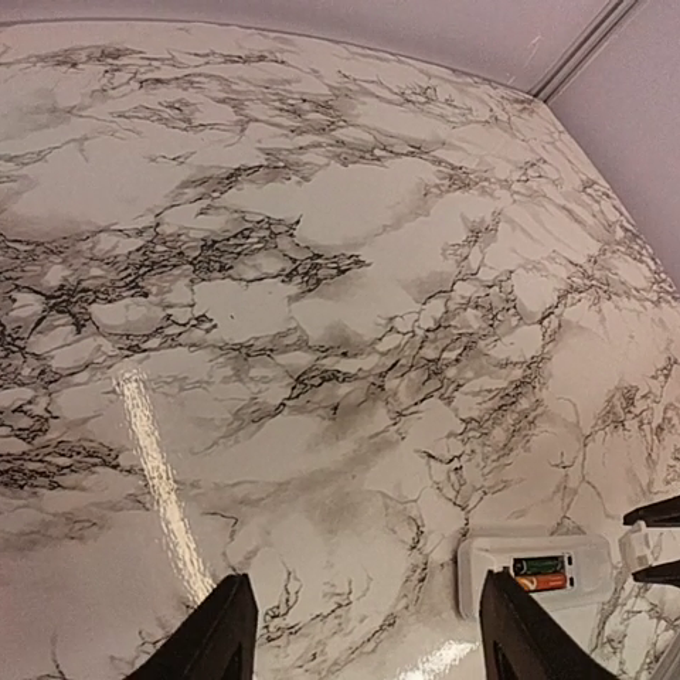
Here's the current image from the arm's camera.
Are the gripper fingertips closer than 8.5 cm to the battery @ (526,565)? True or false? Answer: false
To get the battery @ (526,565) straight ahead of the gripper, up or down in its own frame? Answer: down
